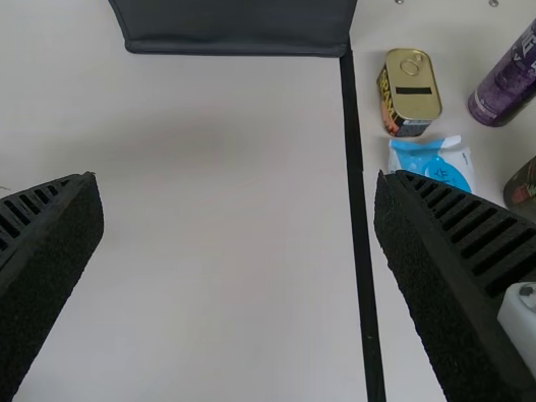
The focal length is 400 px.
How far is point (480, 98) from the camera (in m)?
0.48
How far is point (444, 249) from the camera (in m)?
0.08
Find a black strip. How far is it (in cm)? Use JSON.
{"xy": [349, 91], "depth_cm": 52.1}
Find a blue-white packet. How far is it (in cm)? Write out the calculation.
Location: (443, 160)
Opposite edges: (389, 164), (471, 164)
Apparent span = 471 - 389 = 82 px
Physical span ~ 8.4 cm
Depth = focal length * physical span / apparent span = 400 * 8.4 / 82 = 41.0 cm
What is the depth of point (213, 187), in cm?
46.2
